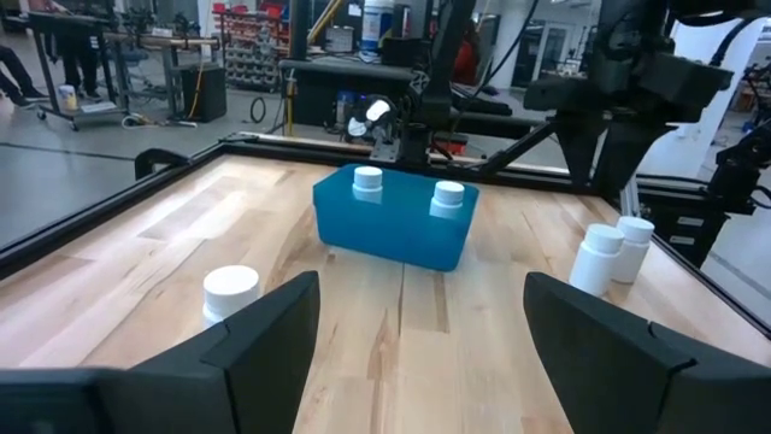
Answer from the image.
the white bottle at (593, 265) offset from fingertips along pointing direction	29.1 cm.
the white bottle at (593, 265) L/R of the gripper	Right.
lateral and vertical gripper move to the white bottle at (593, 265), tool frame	21.5 cm to the right, 13.8 cm down.
